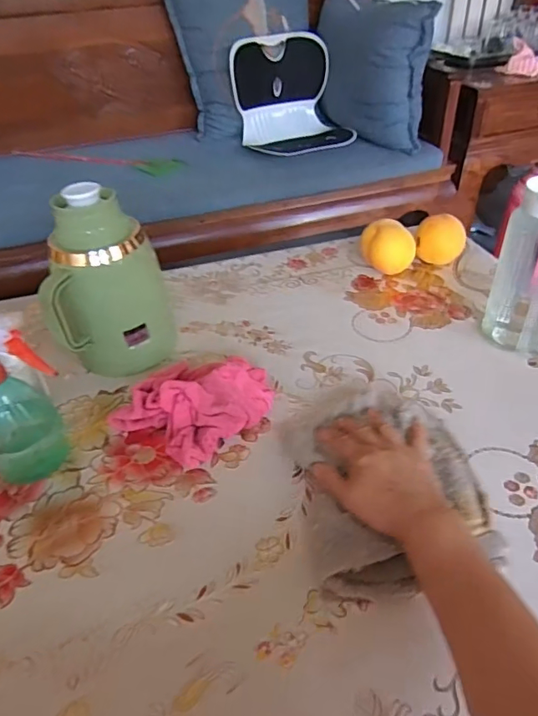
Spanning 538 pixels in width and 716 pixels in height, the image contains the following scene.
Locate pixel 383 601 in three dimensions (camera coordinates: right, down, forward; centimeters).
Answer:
(9.5, 20.2, 41.0)

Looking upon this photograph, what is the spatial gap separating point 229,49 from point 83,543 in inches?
64.61

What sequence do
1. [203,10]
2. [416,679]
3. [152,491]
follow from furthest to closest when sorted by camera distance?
[203,10]
[152,491]
[416,679]

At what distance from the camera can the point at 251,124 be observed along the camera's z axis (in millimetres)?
1719

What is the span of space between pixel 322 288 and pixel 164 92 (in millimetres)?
1406

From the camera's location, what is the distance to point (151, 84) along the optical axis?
1.768 metres

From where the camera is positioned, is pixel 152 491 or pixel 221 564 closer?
pixel 221 564

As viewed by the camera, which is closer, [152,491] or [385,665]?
[385,665]

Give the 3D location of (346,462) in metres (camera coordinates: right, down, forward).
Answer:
(0.076, 0.103, 0.486)

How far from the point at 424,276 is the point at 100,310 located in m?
0.504

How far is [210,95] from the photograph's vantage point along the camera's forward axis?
67.22 inches

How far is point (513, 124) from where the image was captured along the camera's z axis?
1.563 m

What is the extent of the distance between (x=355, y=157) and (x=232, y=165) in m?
0.393

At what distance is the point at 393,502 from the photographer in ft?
1.372

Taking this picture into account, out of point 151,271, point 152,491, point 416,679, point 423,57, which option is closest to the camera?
point 416,679

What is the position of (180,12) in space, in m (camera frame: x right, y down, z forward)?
(-0.280, -1.089, 1.558)

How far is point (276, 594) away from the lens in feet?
1.392

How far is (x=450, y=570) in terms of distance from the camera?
354 mm

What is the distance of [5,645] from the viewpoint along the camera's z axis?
0.404m

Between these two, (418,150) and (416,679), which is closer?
(416,679)

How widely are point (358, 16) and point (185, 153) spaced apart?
668 millimetres

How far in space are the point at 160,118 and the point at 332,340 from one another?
1528mm

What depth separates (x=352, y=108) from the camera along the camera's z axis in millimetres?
1646
